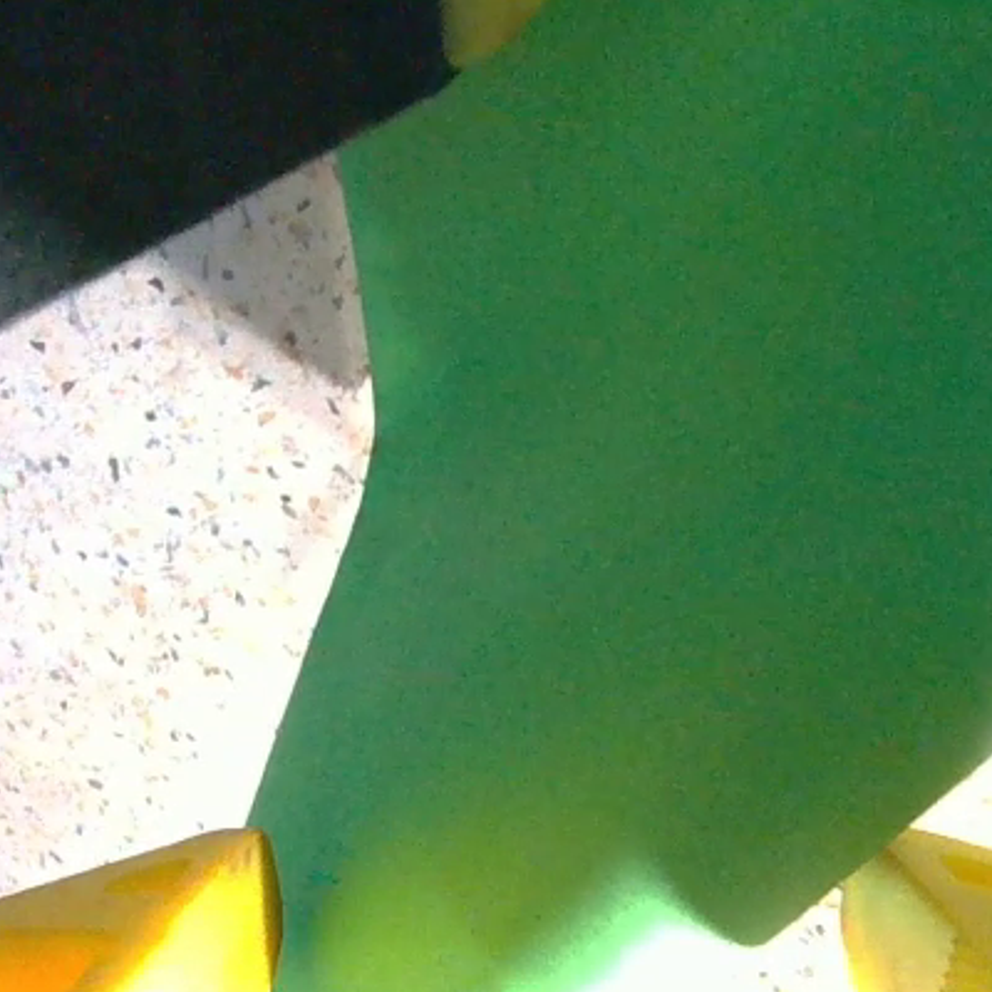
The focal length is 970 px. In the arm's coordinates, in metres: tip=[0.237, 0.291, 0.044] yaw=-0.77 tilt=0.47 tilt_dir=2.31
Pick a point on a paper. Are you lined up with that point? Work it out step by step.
Paper: at (789, 360)
Where the gripper would land: (570, 860)
Error right in the picture ≈ 0.012 m
Error up in the picture ≈ 0.046 m
Picture right, in the arm's axes = (cos(yaw), sin(yaw)) = (cos(-0.77), sin(-0.77)) = (0.718, -0.696)
Picture up, in the arm's axes = (-sin(yaw), cos(yaw)) = (0.696, 0.718)
Move = error right × picture right + error up × picture up = 0.012 × (0.718, -0.696) + 0.046 × (0.696, 0.718) = (0.041, 0.025) m
Goal = tip + move = (0.237, 0.291) + (0.041, 0.025) = (0.278, 0.316) m
Distance to move = √(0.041² + 0.025²) = 0.048 m
Lined up (within 0.02 m)? 0.048 ≥ 0.02, so no
